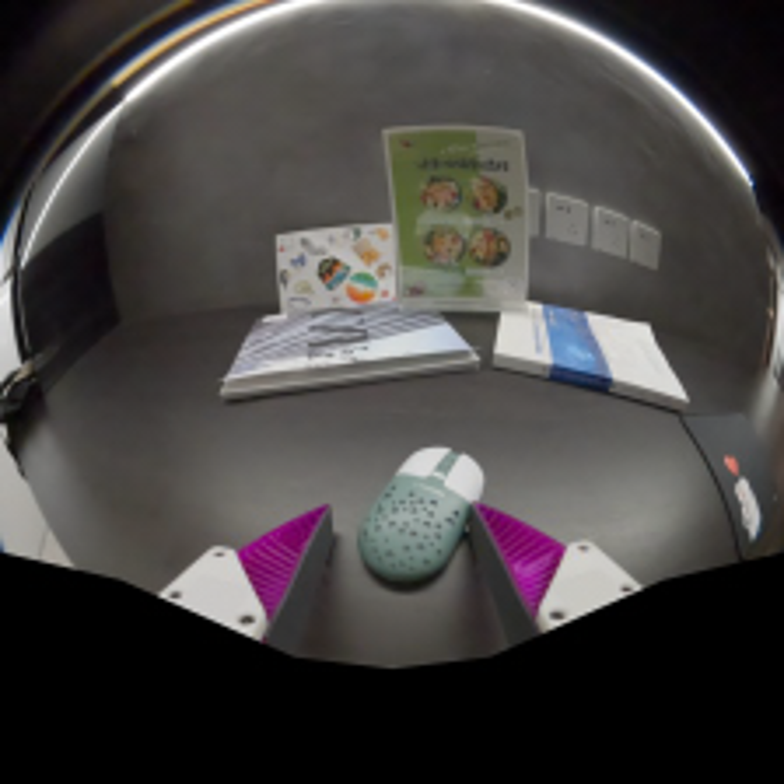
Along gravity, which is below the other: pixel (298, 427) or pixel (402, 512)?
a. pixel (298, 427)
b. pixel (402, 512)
a
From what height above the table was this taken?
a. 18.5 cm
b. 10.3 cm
a
